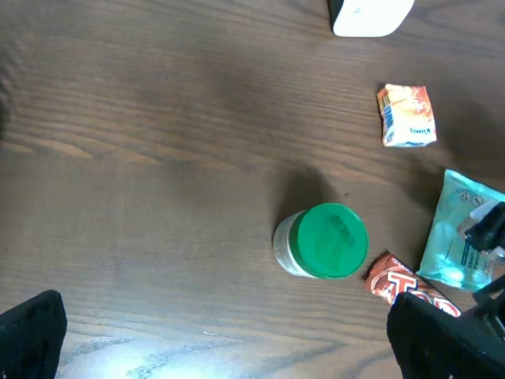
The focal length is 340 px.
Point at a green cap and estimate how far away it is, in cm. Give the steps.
Position in the image: (328, 232)
Edge pixels: (328, 203), (328, 278)
Span in pixels = 278 - 203 = 75 px
True span: about 6.4 cm
Distance = focal length * true span / span in pixels = 340 * 6.4 / 75 = 29.0 cm
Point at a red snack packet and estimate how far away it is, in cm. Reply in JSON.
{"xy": [394, 279], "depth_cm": 36.1}
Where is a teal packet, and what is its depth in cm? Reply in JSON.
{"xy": [455, 264], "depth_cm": 36.1}
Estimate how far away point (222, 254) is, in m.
0.365
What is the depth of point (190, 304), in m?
0.351
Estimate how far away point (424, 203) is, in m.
0.409
